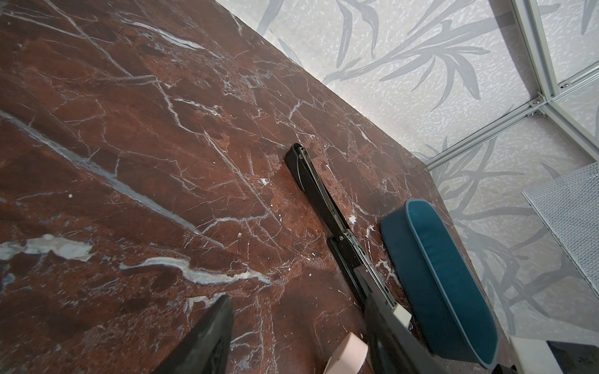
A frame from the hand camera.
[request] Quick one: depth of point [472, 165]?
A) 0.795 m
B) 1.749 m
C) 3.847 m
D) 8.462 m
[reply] A) 0.795 m
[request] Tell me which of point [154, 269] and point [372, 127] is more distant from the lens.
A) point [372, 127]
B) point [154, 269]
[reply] A) point [372, 127]
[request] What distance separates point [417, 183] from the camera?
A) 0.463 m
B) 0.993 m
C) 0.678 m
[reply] C) 0.678 m
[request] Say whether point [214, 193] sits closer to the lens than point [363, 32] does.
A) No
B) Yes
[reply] B) Yes
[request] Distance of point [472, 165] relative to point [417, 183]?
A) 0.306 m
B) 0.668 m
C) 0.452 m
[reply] A) 0.306 m
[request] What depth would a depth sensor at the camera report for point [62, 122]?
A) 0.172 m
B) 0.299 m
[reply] A) 0.172 m
